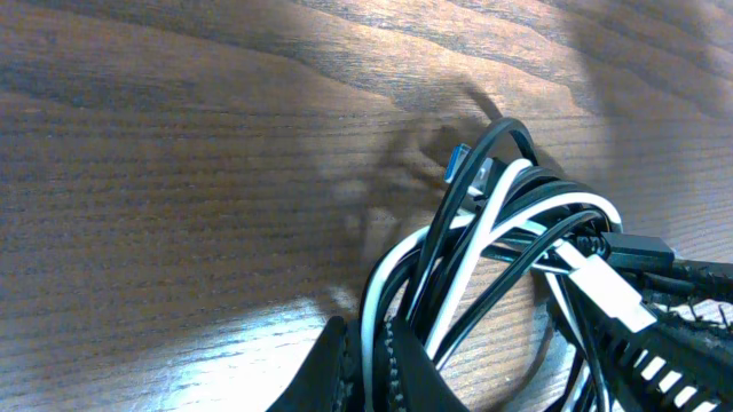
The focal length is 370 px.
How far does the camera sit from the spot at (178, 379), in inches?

3.8

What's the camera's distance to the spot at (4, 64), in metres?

0.076

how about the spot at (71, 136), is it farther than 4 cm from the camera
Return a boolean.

True

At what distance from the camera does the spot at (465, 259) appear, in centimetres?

9.7

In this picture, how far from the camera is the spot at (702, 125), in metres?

0.193

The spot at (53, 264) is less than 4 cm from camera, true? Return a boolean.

False

